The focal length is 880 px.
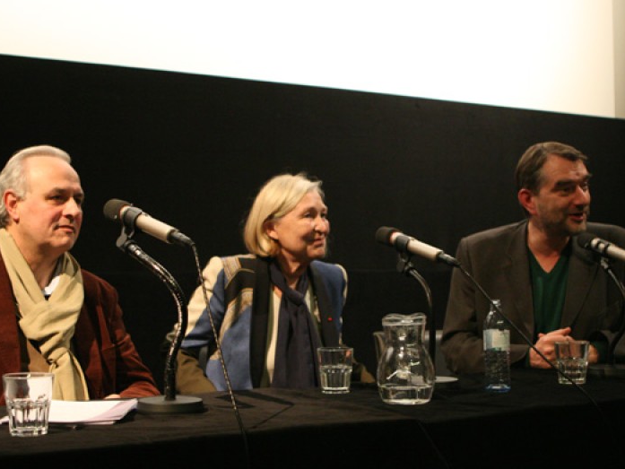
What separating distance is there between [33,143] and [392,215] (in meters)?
1.66

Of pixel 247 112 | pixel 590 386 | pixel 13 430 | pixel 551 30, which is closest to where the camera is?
pixel 13 430

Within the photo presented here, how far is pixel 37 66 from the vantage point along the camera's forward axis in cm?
330

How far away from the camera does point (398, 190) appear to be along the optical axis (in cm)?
413

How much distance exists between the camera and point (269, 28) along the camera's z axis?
3810mm

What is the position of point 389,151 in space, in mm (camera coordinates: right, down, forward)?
(363, -388, 4116)

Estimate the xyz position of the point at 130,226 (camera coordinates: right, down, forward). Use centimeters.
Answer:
(-41, -2, 196)

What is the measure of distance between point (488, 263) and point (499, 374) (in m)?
1.01

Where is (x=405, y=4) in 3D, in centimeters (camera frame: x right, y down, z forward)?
(44, -110, 417)

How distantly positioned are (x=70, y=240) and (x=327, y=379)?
0.92m

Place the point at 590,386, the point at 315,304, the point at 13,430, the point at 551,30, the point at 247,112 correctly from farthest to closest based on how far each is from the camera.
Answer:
the point at 551,30, the point at 247,112, the point at 315,304, the point at 590,386, the point at 13,430

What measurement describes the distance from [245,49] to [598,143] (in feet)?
6.97

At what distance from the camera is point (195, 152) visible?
3612mm

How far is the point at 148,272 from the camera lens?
3.39 metres

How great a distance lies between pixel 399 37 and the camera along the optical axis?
4151mm

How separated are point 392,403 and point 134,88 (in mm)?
1994

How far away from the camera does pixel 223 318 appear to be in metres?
2.86

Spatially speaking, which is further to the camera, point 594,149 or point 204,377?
point 594,149

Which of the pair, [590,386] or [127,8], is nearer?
[590,386]

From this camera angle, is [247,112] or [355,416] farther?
[247,112]

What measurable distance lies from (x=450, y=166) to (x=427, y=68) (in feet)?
1.60

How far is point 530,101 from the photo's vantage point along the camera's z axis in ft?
15.0

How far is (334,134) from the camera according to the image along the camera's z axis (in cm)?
397
